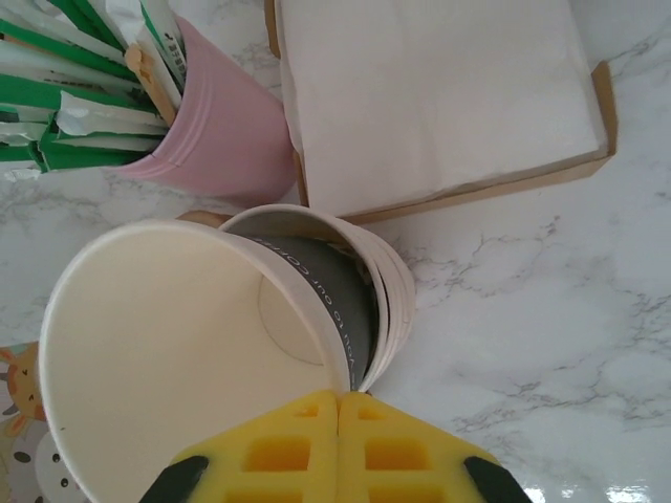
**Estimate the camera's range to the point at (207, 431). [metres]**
Approx. 0.143 metres

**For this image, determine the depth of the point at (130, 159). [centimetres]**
Approx. 24.1 centimetres

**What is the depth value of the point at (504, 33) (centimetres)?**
Approx. 27.8 centimetres

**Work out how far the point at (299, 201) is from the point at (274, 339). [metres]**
Approx. 0.203 metres

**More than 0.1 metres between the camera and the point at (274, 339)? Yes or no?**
Yes

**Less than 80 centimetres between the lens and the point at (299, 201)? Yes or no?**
Yes

